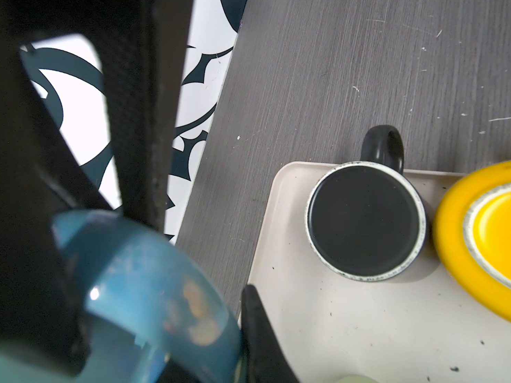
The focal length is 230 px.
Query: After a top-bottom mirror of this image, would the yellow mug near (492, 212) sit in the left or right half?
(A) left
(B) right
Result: B
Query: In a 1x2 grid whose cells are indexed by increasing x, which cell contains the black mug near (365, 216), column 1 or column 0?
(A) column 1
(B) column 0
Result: A
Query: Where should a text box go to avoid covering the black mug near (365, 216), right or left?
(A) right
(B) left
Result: B
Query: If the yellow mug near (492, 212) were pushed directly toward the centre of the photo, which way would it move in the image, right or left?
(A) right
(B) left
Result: B
